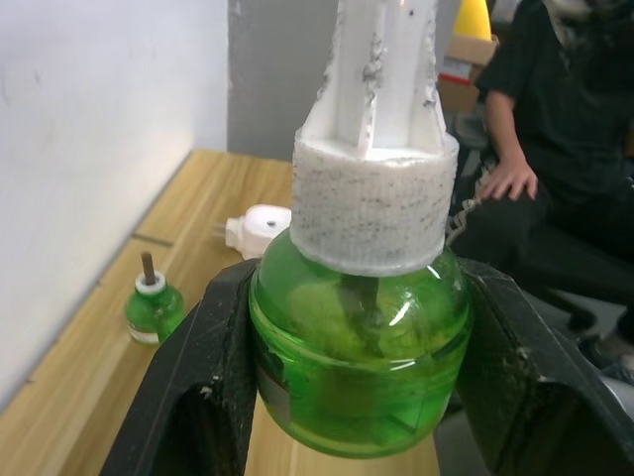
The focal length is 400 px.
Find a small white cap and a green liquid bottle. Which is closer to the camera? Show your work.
Small white cap: at (144, 288), depth ≈ 28.2 cm
Green liquid bottle: at (360, 354), depth ≈ 6.3 cm
Comparison: 6.3 < 28.2
Closer: green liquid bottle
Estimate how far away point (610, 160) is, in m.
0.88
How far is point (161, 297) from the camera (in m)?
0.29
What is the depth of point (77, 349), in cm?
29.8
